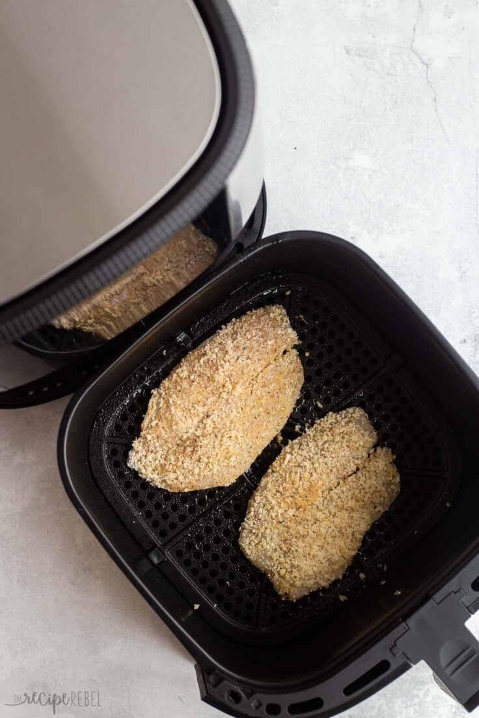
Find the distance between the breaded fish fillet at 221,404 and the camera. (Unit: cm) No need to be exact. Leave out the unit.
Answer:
65
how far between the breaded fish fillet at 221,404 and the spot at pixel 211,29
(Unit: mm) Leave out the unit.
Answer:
258
